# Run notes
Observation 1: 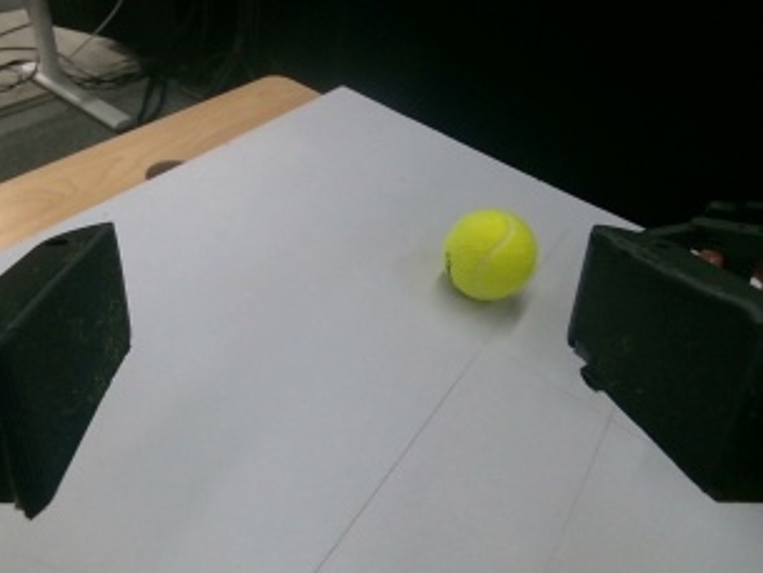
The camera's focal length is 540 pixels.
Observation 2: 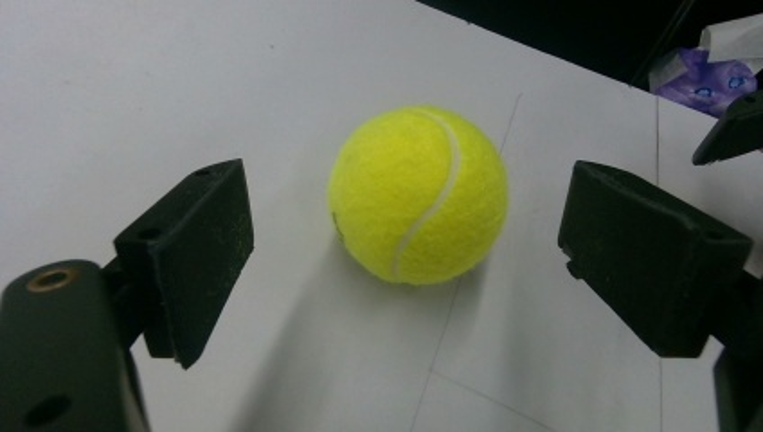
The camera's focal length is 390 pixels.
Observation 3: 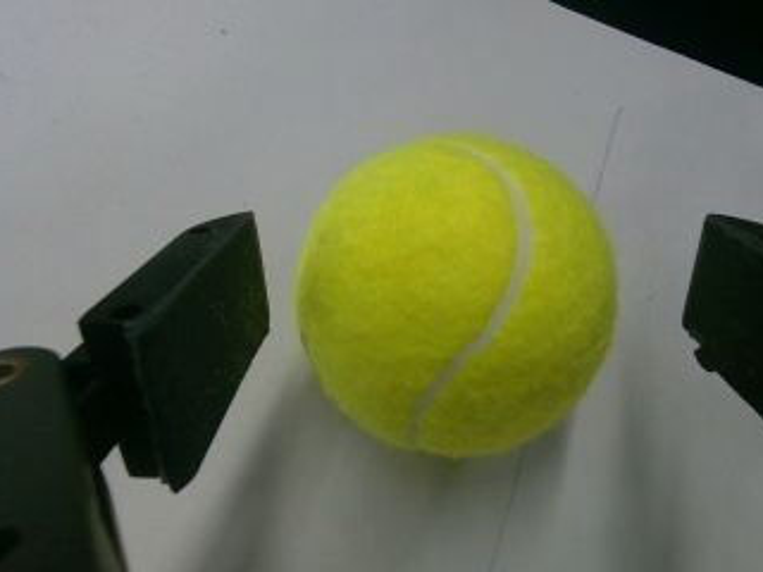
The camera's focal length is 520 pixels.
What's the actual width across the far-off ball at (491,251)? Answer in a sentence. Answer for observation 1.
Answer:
The estimated width of the far-off ball at (491,251) is 63 mm.
